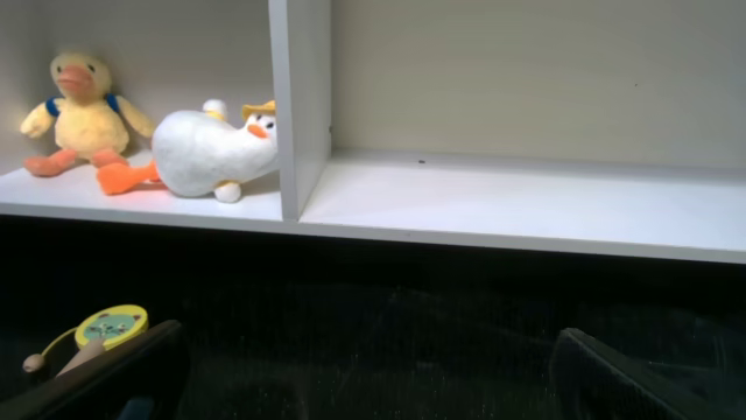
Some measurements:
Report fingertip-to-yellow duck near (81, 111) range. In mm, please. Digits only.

427

